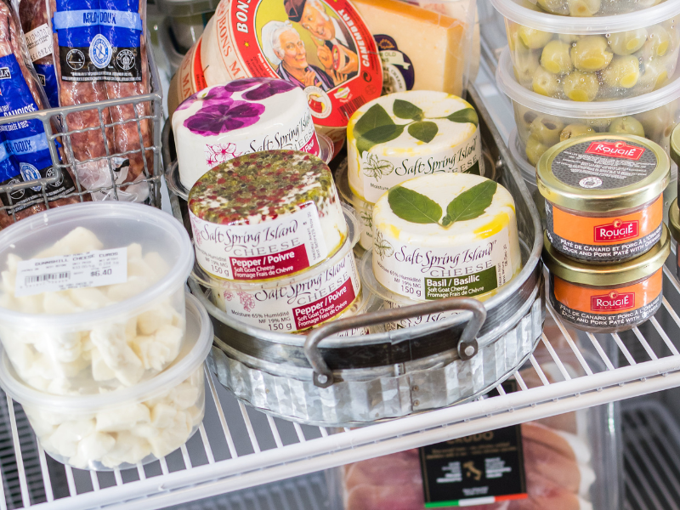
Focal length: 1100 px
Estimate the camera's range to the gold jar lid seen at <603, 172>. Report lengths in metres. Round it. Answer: 0.61
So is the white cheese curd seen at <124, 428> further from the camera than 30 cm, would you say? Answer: yes
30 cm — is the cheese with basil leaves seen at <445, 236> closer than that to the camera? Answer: no
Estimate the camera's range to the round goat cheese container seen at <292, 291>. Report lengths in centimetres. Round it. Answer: 60
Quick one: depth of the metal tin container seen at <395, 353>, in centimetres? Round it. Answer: 58
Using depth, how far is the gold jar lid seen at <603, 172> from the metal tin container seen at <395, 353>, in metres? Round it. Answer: 0.15
